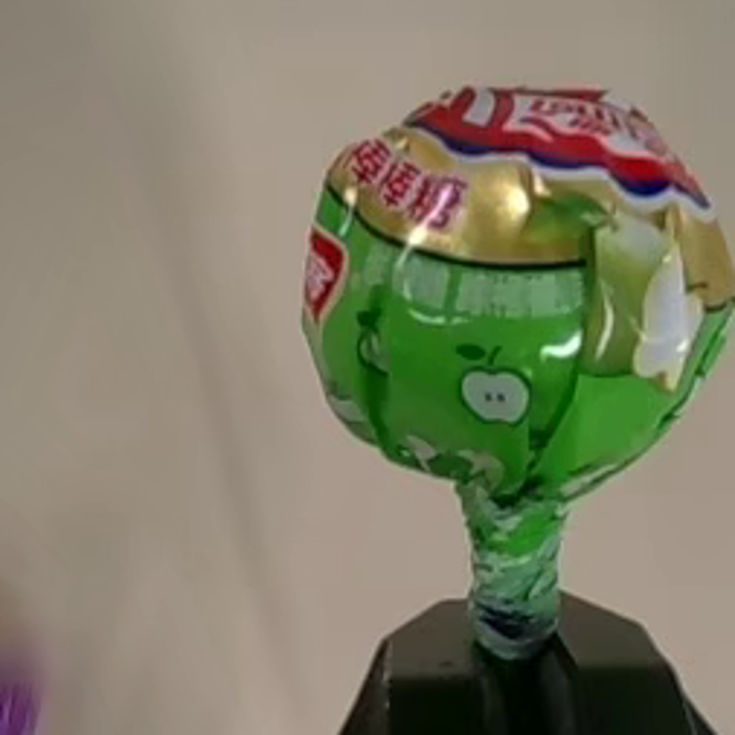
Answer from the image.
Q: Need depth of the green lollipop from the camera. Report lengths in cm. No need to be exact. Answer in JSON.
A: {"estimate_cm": 7}
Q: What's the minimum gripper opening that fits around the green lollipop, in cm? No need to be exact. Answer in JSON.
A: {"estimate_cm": 3}
